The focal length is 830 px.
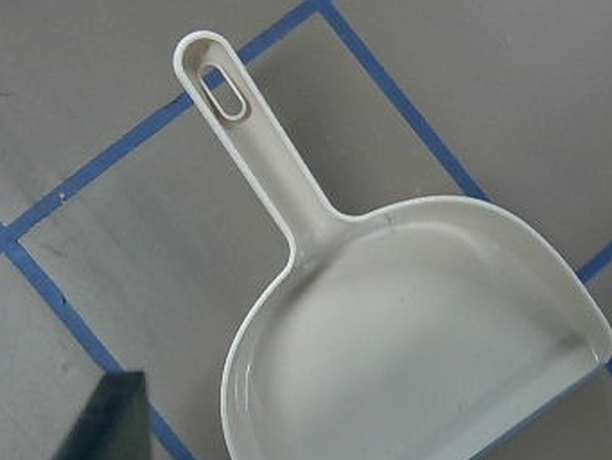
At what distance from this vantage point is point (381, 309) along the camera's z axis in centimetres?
49.6

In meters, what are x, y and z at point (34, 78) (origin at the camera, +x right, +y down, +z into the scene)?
(-0.165, -0.093, 0.508)

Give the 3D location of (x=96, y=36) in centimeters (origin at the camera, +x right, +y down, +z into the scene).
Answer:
(-12.9, -11.9, 51.3)

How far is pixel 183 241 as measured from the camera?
50.5cm

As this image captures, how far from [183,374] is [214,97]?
0.168 metres

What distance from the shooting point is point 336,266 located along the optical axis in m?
0.492

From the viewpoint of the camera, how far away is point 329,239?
1.555ft

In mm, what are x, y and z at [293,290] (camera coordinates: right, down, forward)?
(-7, 35, 494)

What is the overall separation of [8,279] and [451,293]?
263 mm

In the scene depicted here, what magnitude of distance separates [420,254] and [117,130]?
19.8 centimetres

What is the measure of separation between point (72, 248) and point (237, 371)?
122 millimetres

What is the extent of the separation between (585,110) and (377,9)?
14.9 centimetres

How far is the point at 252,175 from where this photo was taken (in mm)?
460

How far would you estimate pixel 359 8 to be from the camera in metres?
0.526

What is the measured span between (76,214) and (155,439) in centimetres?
14.1

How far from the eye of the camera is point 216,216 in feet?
1.667

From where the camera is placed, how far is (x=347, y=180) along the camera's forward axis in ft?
1.691

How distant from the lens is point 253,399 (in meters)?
0.494
